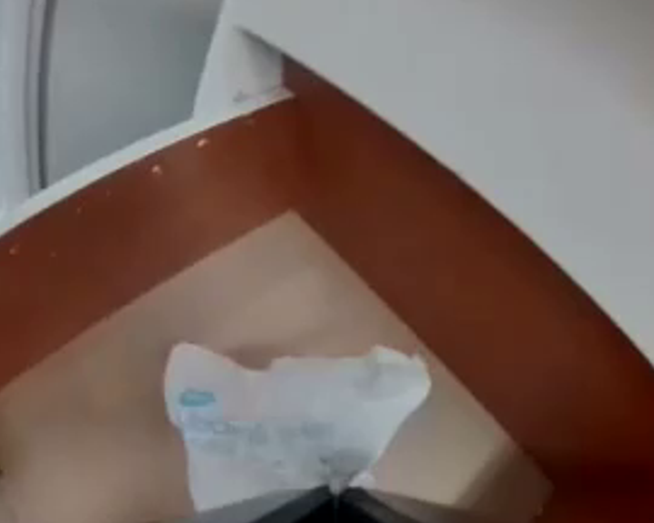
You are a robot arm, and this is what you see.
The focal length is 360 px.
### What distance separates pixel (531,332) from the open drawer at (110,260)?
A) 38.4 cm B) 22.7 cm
B

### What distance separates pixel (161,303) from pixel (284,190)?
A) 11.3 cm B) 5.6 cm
A

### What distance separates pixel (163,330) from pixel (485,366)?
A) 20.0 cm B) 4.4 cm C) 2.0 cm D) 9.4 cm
A

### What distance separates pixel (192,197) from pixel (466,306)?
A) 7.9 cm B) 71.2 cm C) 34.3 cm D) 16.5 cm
D

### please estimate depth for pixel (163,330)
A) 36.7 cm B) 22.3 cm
B

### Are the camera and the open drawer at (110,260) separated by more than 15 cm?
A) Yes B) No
A

